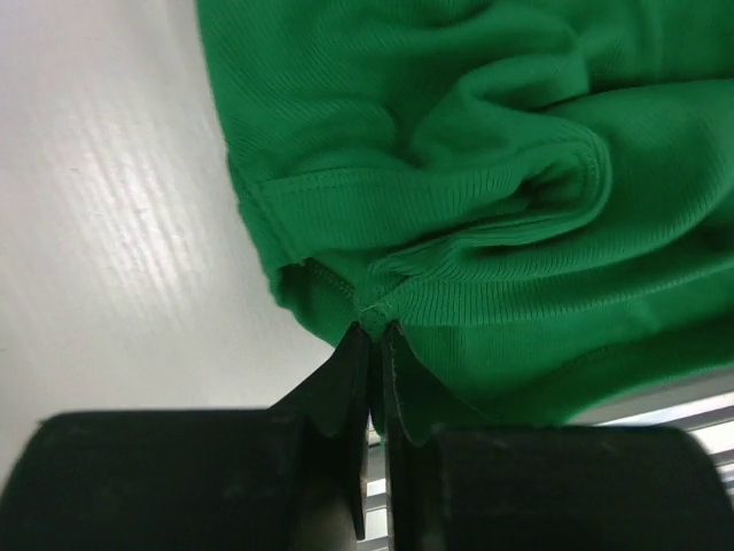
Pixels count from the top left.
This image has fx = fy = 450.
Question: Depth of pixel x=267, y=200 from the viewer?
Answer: About 0.132 m.

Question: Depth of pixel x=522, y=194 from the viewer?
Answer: About 0.138 m.

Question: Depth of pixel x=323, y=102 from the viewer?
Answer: About 0.127 m.

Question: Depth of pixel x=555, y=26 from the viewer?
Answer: About 0.124 m.

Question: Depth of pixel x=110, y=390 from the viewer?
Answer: About 0.180 m.

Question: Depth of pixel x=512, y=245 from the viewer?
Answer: About 0.137 m.

